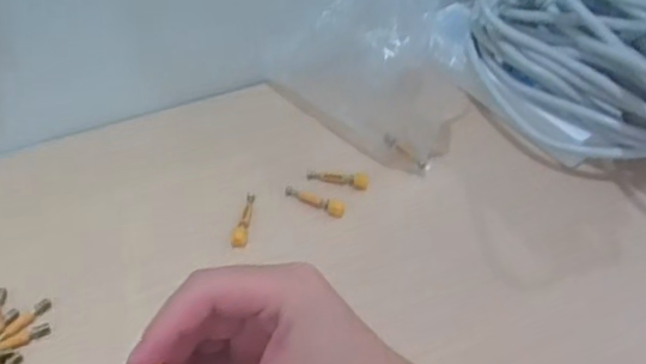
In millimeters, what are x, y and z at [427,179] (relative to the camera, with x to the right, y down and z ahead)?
(76, -2, 488)

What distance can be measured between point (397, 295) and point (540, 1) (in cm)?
24.1

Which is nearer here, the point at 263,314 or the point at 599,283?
the point at 263,314

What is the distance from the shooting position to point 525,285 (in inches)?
17.03

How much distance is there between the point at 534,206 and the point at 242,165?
8.25 inches

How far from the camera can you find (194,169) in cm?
48.6

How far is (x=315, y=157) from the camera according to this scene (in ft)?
1.630

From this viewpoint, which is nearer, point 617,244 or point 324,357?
point 324,357

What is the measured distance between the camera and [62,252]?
0.440 m

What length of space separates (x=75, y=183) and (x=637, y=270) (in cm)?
38.3

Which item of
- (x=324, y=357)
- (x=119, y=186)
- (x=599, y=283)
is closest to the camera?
(x=324, y=357)

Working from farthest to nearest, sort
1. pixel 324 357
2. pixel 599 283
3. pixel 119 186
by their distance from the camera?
pixel 119 186, pixel 599 283, pixel 324 357

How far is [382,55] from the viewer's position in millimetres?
468

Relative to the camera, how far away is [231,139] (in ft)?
1.658

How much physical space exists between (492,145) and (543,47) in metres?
0.080

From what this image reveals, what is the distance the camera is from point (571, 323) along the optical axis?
0.407 meters

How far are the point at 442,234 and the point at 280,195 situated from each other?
0.375 feet

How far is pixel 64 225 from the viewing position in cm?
45.3

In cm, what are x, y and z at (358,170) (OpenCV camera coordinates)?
(2.6, -0.8, 49.0)

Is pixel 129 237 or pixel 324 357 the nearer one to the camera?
pixel 324 357

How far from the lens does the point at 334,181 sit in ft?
1.570

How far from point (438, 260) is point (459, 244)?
2.0cm

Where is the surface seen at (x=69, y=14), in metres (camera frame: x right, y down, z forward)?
(-0.169, -0.112, 0.452)
